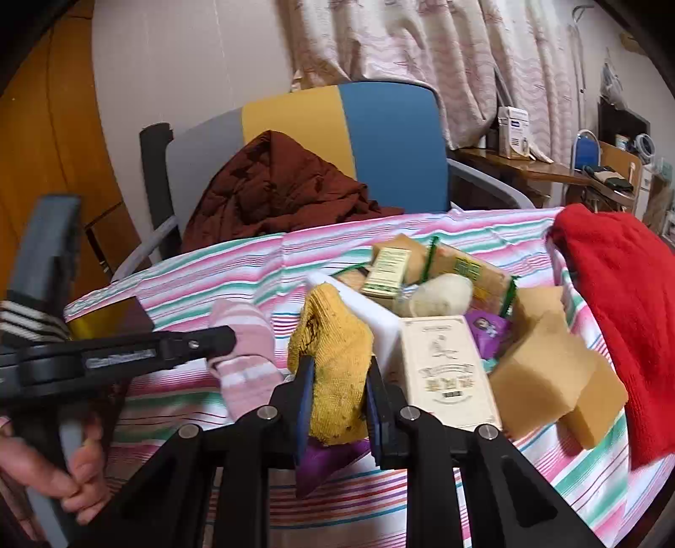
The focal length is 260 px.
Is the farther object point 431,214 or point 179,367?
point 431,214

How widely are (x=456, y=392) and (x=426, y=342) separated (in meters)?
0.044

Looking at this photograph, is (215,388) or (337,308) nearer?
(337,308)

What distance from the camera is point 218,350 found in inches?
6.23

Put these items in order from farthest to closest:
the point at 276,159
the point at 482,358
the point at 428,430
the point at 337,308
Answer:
the point at 276,159
the point at 482,358
the point at 337,308
the point at 428,430

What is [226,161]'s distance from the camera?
81.4 cm

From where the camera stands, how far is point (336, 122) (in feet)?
2.557

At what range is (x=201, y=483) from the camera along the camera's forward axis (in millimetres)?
50

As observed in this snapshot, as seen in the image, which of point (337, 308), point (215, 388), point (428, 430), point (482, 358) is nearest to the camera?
point (428, 430)

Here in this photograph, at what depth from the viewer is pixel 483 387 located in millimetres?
129

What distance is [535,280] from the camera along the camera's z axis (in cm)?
27.0

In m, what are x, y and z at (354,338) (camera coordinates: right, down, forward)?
(0.008, 0.019, 0.115)

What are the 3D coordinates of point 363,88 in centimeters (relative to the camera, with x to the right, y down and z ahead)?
(10.5, -76.7, 73.4)

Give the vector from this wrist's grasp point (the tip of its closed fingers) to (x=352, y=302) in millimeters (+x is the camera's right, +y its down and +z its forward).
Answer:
(12, -31, 71)

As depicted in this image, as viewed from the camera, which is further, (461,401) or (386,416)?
(461,401)

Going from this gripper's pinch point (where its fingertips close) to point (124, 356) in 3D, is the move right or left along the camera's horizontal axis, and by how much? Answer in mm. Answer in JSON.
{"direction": "left", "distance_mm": 84}

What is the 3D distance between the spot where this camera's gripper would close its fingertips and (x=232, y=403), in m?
0.087

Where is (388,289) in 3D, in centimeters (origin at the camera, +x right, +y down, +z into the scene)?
(4.6, -0.5, 22.2)

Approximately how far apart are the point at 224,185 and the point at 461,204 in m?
0.946

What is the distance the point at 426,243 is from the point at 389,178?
61.9 cm

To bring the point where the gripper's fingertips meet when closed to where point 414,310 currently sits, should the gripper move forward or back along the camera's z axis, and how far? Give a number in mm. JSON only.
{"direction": "forward", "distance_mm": 83}

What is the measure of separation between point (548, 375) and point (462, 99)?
120.4cm

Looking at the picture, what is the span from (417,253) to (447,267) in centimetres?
5.3

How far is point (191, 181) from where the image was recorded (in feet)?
2.755

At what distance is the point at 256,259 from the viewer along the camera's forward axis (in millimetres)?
412

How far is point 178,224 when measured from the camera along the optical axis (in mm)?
912

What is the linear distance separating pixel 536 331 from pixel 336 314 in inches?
4.87
